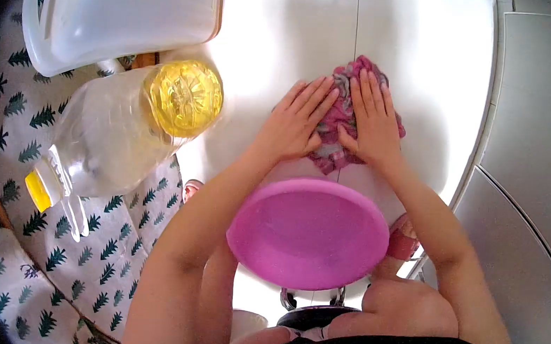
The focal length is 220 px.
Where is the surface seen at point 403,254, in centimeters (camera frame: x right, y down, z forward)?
(32.8, 21.6, 45.8)

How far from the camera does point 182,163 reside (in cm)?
49.3

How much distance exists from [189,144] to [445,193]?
613 millimetres

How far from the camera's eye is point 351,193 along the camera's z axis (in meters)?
0.344

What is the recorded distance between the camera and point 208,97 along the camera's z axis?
37.6 centimetres

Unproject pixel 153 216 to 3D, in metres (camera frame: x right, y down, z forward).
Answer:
(-0.278, 0.098, 0.425)

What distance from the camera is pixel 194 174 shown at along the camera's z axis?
50.6 centimetres

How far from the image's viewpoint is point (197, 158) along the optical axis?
18.81 inches

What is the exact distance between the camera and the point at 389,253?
47.5 centimetres

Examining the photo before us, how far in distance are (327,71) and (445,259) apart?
368 mm

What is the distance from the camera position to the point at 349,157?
0.408 m

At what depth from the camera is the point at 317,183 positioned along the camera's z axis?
0.357 metres

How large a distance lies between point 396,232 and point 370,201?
0.215m

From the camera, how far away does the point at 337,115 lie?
361 mm

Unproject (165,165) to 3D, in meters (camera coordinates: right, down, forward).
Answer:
(-0.250, -0.015, 0.445)
